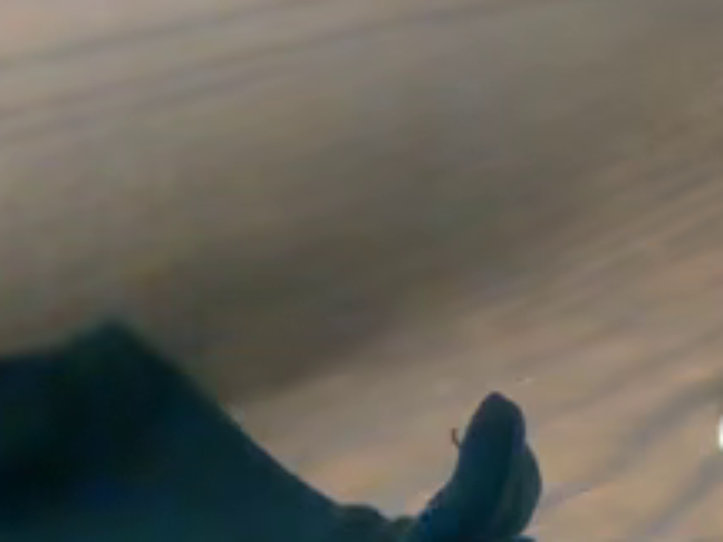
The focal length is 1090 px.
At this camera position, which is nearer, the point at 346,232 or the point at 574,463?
the point at 574,463

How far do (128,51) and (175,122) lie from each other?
35 millimetres

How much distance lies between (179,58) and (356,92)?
6.8cm

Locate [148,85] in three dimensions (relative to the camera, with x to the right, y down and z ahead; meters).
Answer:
(-0.076, -0.067, 0.401)

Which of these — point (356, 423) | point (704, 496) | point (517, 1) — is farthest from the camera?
point (517, 1)

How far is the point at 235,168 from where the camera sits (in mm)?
386

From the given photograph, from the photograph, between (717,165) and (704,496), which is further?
(717,165)

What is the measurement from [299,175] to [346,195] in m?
0.018

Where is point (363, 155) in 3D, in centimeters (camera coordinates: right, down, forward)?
(0.1, -3.9, 37.8)

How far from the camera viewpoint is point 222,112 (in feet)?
1.288

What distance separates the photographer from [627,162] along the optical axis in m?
0.359

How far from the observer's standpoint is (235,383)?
1.196ft

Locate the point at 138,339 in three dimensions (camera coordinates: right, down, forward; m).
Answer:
(-0.075, 0.024, 0.375)

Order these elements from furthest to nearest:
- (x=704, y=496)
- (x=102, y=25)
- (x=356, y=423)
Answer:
(x=102, y=25)
(x=356, y=423)
(x=704, y=496)

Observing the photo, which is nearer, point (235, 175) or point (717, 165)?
point (717, 165)

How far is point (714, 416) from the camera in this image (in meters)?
0.331

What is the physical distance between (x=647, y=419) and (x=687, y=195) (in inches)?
2.97

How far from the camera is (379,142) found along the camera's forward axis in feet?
1.240

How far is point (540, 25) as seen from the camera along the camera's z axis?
0.379 metres

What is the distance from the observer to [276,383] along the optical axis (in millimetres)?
362

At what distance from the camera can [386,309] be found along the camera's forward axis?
36.1 cm

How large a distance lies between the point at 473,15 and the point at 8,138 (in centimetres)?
17.4

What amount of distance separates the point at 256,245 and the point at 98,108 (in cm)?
8.1
